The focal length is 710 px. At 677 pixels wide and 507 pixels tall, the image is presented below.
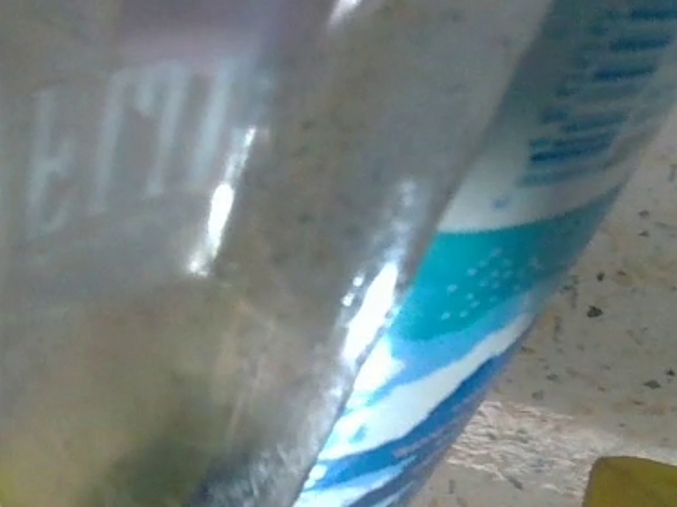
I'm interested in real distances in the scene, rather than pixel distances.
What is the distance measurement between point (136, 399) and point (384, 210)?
0.054 meters

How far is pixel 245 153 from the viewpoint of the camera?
11.7cm

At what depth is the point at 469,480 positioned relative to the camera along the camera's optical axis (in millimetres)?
124

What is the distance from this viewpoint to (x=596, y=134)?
104 mm

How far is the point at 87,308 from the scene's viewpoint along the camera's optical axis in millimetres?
129

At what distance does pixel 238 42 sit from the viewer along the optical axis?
0.372 feet

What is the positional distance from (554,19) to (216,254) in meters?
0.065

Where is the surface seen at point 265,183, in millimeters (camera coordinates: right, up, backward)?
(-12, 12, -118)

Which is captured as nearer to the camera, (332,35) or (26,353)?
(332,35)

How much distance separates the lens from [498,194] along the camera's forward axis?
0.353 ft

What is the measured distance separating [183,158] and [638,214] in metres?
0.072

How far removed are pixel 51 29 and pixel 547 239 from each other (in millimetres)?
90

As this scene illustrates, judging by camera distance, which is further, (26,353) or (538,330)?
(26,353)

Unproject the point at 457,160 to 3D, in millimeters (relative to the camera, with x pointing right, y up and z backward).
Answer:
(18, 14, -111)

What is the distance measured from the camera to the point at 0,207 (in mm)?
132

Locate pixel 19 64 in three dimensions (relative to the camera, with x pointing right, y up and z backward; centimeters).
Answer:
(-5.8, 3.4, -12.3)

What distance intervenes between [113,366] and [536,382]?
7.3cm

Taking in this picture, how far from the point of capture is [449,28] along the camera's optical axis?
0.107 m

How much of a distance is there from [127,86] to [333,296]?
50mm

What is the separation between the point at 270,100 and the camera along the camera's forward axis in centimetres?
11.5
